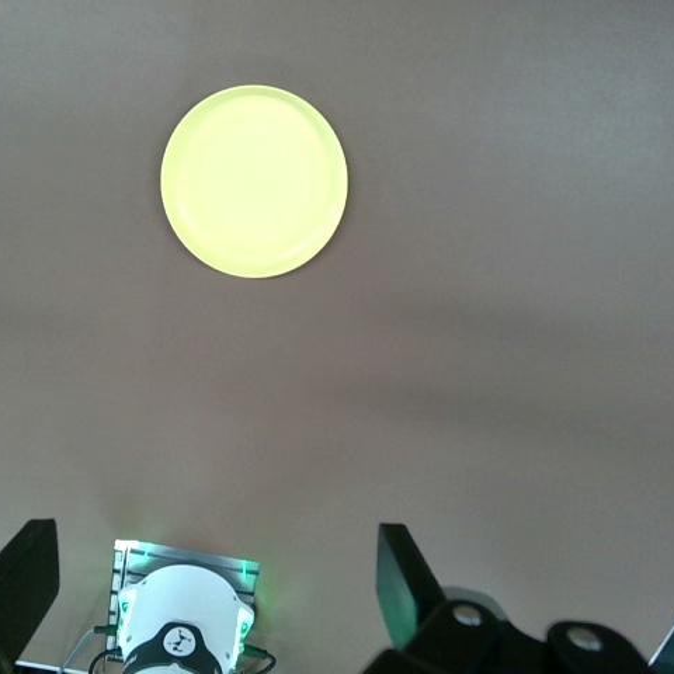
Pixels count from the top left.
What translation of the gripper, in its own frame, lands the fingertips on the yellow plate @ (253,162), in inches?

right: 0.4; up: 7.5; forward: 15.9

